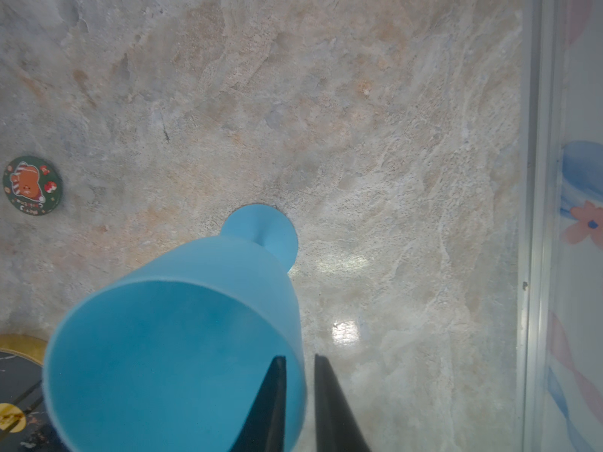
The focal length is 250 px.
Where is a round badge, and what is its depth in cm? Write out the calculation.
Location: (31, 179)
Edges: (13, 204), (51, 166)
Span in pixels = sqrt((51 - 13)^2 + (204 - 166)^2) = 54 px
Real span ≈ 4.9 cm
Depth = focal length * real span / span in pixels = 250 * 4.9 / 54 = 22.7 cm
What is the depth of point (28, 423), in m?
0.262
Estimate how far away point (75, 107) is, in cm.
22.1
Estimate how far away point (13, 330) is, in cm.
26.4
